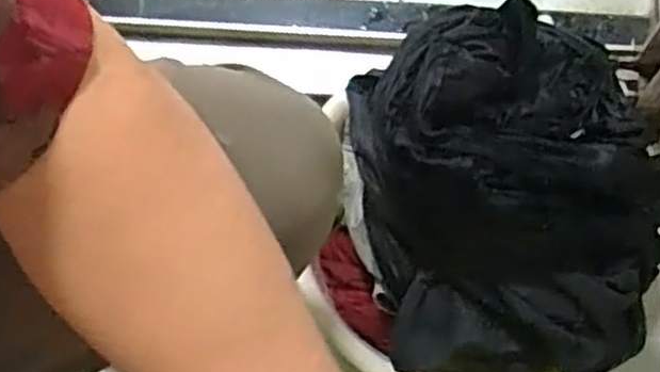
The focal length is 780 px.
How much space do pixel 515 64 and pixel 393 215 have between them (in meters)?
0.138

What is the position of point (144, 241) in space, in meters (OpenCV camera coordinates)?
(-0.063, 0.019, 0.272)

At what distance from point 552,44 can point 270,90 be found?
0.284 meters

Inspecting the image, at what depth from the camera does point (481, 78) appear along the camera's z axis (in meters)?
0.514

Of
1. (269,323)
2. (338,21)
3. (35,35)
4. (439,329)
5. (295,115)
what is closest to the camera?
(35,35)

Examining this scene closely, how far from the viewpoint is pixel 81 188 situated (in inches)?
10.52

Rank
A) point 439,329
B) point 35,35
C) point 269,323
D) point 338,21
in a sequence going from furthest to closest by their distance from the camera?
point 338,21, point 439,329, point 269,323, point 35,35

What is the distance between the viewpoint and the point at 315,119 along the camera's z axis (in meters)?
0.372

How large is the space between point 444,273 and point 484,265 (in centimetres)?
3.2

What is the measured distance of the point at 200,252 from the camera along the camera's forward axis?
0.278 metres

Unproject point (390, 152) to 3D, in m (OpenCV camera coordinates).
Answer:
(0.040, -0.022, 0.513)

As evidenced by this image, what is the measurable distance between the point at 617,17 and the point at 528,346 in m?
0.423

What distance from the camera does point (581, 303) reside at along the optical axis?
556 millimetres

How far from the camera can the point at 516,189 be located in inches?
20.02

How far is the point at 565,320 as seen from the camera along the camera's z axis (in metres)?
0.554

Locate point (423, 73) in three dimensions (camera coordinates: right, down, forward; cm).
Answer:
(6.2, -7.4, 50.6)

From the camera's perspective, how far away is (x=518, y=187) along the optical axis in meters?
0.508

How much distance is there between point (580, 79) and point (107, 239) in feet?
1.354

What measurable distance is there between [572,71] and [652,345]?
0.321 m

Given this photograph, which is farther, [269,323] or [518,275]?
[518,275]

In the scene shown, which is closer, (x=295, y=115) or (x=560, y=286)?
(x=295, y=115)

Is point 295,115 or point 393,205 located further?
point 393,205

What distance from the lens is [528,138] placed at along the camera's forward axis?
51.5cm
